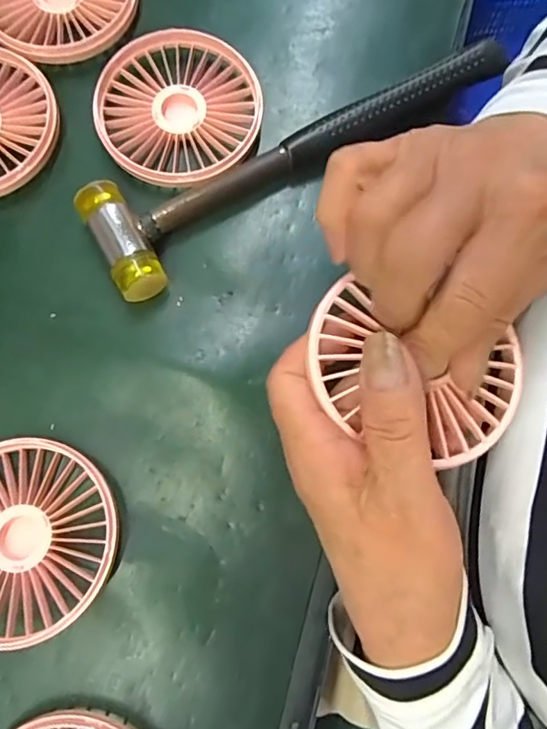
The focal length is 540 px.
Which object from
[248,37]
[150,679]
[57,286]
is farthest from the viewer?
[248,37]

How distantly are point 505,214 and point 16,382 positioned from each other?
0.761ft

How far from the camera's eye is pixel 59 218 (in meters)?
0.283

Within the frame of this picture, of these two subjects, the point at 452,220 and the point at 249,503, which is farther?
the point at 249,503

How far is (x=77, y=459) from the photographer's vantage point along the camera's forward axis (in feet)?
0.823

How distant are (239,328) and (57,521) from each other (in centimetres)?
12.7

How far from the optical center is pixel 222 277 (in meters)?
0.282

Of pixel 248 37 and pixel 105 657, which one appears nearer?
pixel 105 657

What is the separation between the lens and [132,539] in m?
0.255

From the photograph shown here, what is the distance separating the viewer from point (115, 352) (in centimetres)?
27.1

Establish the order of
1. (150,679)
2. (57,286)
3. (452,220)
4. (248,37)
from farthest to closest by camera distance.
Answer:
(248,37), (57,286), (150,679), (452,220)

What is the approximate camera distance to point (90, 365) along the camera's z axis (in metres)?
0.269

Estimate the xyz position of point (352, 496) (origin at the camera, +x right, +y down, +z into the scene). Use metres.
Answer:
(0.027, 0.046, 0.187)

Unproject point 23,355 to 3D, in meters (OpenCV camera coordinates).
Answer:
(-0.128, -0.004, 0.270)

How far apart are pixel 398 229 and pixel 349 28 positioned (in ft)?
0.648

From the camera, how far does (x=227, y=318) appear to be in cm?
27.9

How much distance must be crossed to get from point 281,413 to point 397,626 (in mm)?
84

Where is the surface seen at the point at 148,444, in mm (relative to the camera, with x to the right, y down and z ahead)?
(-63, 40, 266)

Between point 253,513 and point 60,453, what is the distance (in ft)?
0.317

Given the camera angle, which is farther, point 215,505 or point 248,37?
point 248,37

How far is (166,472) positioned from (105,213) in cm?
13.1

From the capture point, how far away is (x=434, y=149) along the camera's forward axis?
19.2cm

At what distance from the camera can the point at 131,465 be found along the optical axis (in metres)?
0.264
